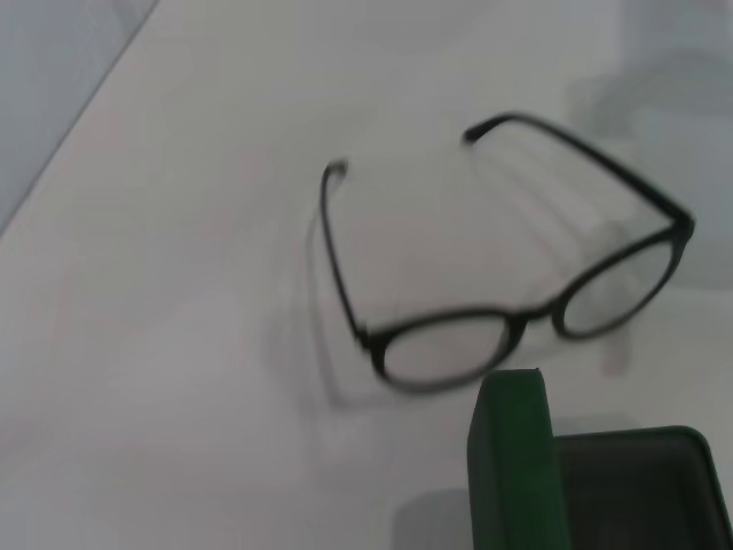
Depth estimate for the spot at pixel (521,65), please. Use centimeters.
41.5 cm

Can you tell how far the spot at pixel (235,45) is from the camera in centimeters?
45.9 cm

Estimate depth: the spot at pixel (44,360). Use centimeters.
33.7 cm

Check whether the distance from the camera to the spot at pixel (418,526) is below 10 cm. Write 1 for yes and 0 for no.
0

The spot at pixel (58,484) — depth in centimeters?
30.0 cm

